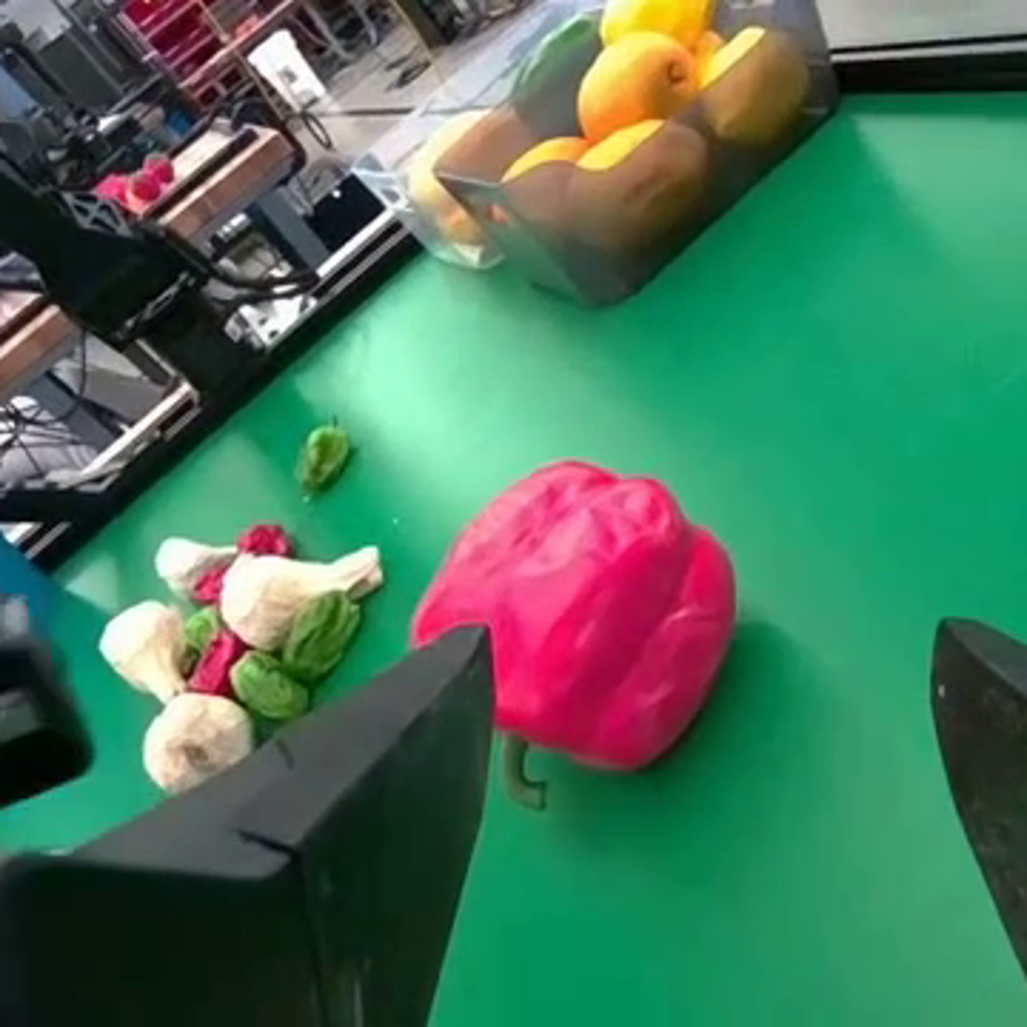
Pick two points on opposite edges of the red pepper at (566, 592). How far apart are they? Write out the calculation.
True size ≈ 8.5 cm
Edges: (503, 496), (669, 748)
Size in pixels = √((669 − 503)² + (748 − 496)²) = 302 px
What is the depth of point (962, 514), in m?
0.27
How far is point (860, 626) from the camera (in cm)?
26.1
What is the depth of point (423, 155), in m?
0.57
